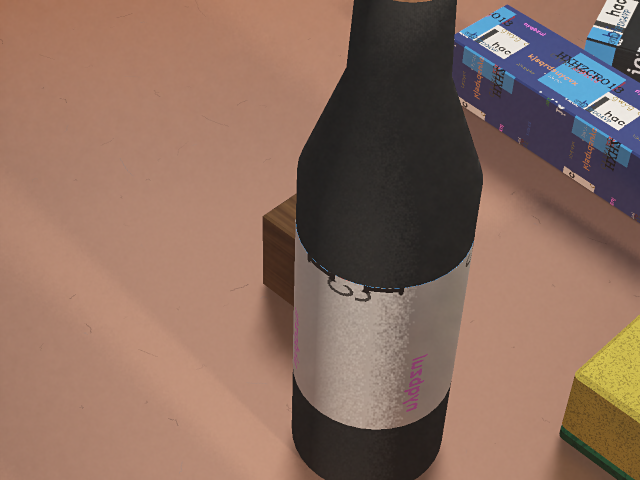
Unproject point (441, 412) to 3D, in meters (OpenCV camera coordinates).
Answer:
(0.045, 0.064, 0.484)

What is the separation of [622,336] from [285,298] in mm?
145

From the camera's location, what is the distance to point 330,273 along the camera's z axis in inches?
16.44

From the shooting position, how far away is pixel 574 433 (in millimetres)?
506

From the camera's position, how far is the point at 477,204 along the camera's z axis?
1.353 feet

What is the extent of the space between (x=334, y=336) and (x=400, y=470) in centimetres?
7.9

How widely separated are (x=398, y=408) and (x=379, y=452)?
2.6cm

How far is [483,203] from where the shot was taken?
609 mm

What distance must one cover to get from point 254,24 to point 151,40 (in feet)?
0.186

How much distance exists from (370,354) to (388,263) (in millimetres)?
45

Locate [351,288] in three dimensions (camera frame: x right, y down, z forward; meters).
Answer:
(0.010, 0.016, 0.417)

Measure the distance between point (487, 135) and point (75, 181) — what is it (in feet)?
0.665

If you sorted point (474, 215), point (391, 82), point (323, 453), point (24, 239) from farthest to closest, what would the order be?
point (24, 239) → point (323, 453) → point (474, 215) → point (391, 82)

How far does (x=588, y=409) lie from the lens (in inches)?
19.36

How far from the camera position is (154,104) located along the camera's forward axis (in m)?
0.653

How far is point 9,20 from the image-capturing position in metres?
0.700

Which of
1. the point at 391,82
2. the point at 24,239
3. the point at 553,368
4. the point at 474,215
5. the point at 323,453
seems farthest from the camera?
the point at 24,239

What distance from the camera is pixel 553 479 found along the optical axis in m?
0.501

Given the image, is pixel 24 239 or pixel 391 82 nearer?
pixel 391 82

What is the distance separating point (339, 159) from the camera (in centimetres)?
39.3

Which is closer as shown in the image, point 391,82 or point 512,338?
point 391,82

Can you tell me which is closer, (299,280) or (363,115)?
(363,115)

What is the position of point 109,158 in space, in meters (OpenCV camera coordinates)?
(-0.101, -0.039, 0.624)
